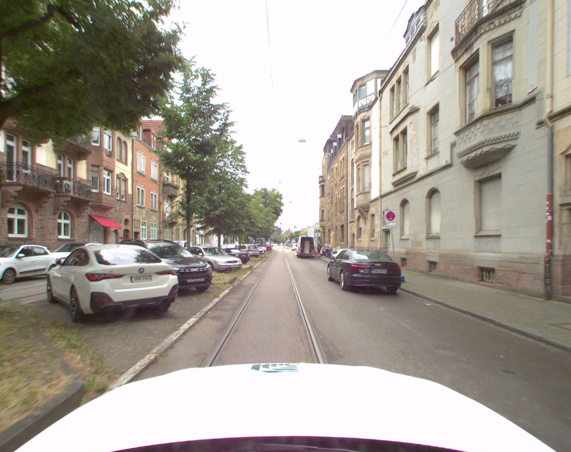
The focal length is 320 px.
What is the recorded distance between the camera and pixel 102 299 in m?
5.36

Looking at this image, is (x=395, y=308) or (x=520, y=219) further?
(x=520, y=219)

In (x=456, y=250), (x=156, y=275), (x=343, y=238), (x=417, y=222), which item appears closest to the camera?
(x=156, y=275)

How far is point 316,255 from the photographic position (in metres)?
34.4

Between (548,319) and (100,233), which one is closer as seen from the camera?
(548,319)

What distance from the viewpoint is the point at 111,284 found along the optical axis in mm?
5470

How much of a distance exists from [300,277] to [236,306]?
750 centimetres

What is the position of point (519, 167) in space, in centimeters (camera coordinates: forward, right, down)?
(962, 675, -165)

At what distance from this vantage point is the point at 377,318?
6.63 metres

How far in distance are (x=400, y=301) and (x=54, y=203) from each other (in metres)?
22.0

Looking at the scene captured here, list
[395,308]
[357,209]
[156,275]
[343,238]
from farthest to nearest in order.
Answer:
[343,238]
[357,209]
[395,308]
[156,275]

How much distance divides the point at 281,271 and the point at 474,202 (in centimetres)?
1002

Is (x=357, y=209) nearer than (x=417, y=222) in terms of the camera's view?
No

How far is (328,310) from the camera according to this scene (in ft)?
23.8

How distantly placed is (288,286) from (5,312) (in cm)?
780

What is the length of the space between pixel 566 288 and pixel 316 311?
20.5 ft

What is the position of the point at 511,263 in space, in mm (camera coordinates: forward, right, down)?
(9711, 6690, 1111)

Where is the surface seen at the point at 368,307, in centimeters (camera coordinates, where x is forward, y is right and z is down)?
(779, 202, 199)

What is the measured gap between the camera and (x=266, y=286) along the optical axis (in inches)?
449

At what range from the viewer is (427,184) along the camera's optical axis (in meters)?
15.4

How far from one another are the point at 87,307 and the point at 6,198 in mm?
16080

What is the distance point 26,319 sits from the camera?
541 cm

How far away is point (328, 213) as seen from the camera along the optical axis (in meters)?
47.3
